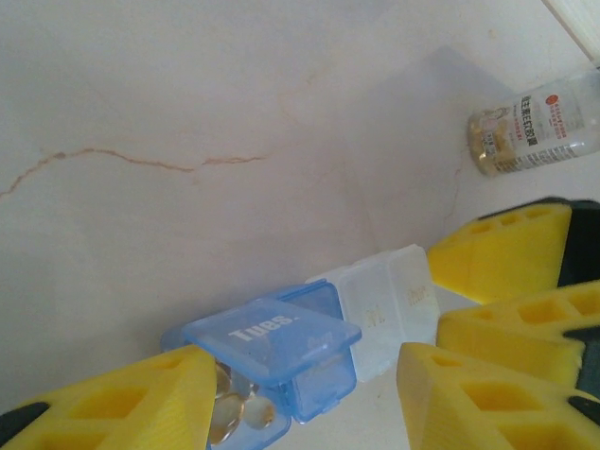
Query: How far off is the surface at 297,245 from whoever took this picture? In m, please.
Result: 0.149 meters.
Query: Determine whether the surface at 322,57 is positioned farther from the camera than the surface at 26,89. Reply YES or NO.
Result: YES.
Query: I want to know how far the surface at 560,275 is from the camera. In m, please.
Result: 0.158 meters.
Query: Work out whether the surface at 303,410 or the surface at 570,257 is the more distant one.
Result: The surface at 570,257.
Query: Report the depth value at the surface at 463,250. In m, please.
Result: 0.165 meters.
